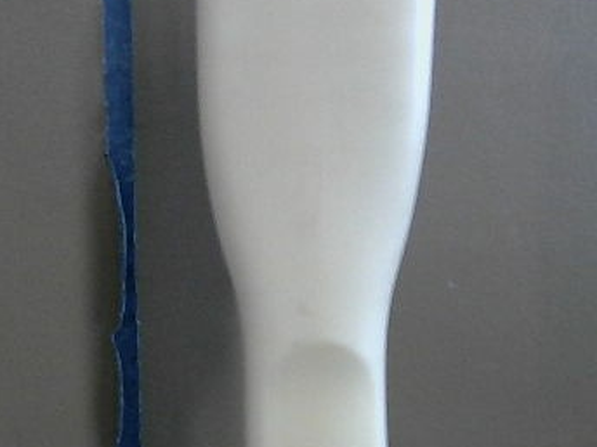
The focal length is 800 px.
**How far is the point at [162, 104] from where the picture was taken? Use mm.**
Approx. 280 millimetres

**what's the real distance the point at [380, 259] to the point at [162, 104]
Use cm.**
Approx. 13 centimetres

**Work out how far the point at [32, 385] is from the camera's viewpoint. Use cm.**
Approx. 28 centimetres

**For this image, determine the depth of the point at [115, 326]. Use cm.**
Approx. 28 centimetres

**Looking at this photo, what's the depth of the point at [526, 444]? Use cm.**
Approx. 33 centimetres

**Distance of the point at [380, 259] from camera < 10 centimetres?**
No

